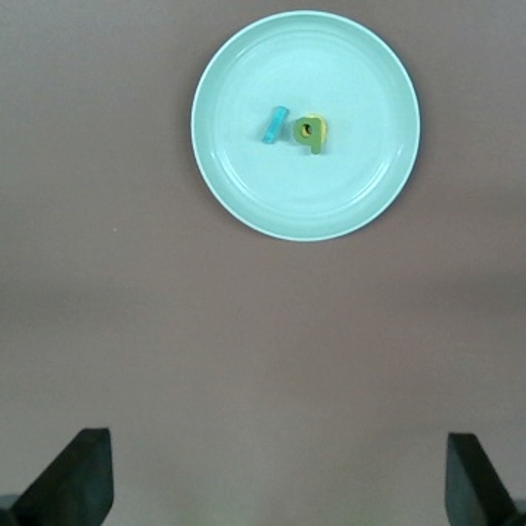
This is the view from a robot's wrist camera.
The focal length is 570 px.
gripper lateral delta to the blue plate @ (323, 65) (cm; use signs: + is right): 1.5
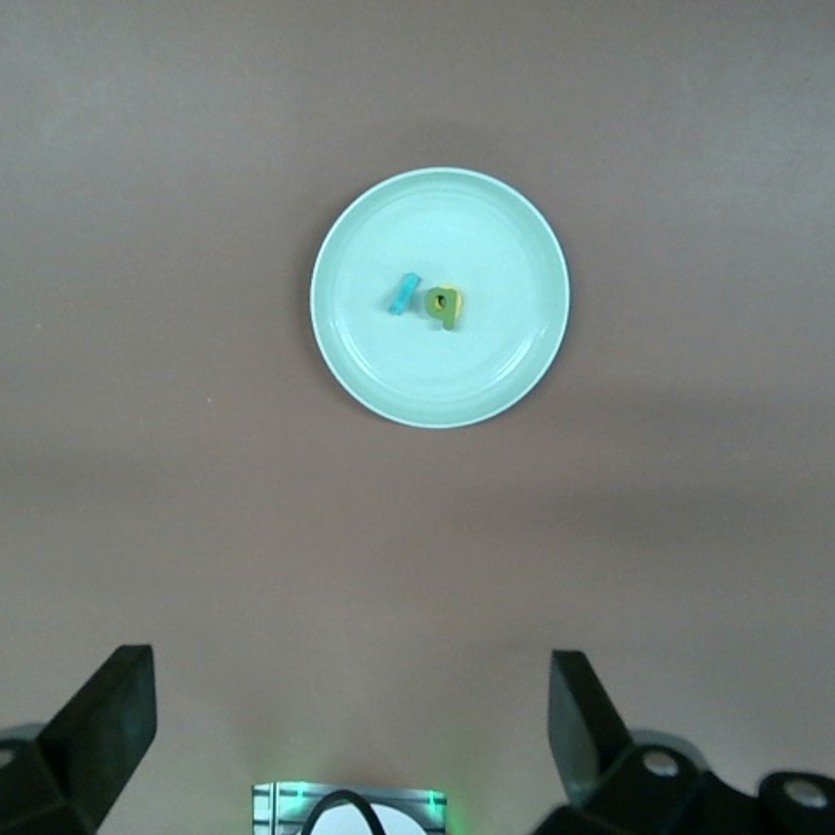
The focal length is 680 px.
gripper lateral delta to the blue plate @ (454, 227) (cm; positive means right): 5.4
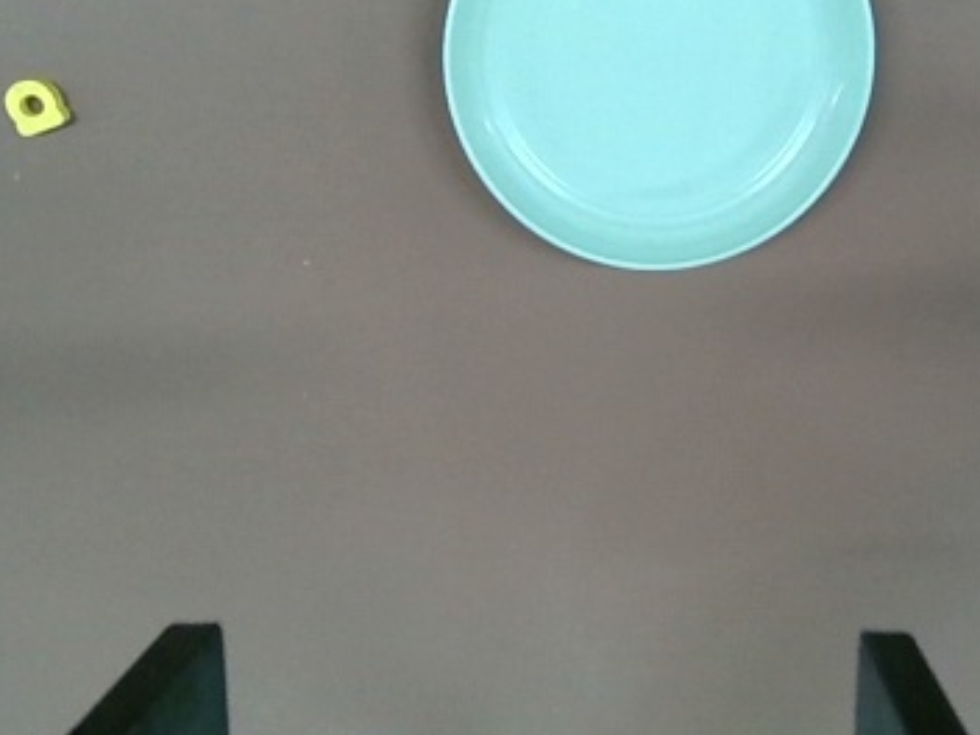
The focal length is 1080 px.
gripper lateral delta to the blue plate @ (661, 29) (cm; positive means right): 3.3
